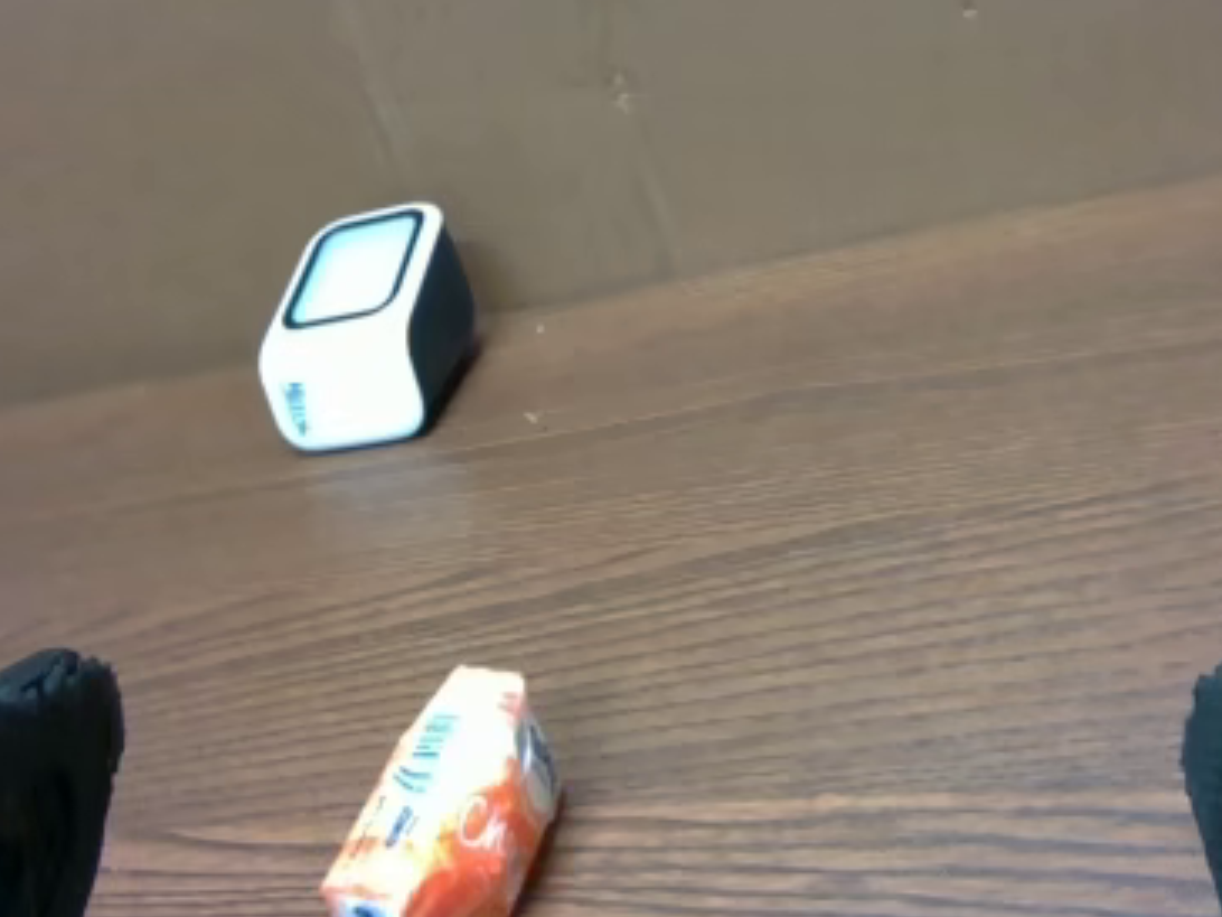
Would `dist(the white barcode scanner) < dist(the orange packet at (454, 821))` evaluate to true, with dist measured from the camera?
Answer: no
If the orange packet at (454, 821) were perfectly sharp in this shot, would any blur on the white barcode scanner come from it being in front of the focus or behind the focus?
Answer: behind the focus
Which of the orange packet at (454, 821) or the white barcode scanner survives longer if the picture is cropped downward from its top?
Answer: the orange packet
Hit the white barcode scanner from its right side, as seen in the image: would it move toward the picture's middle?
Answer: no
